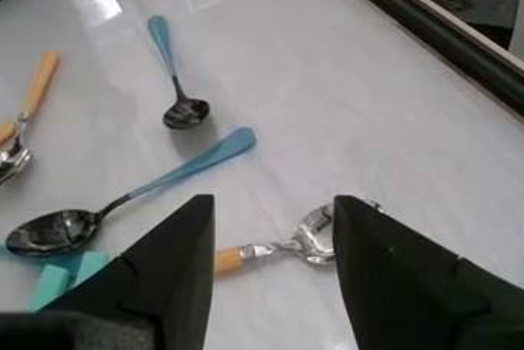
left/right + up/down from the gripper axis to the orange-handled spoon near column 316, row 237 Right 1.9in, down 5.1in.
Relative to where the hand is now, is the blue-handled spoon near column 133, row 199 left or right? Left.
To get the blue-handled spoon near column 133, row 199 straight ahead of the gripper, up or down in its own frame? Down.
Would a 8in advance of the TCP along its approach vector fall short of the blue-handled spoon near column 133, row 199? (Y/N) Y.
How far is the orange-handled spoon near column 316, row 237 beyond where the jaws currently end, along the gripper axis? 7.6in.
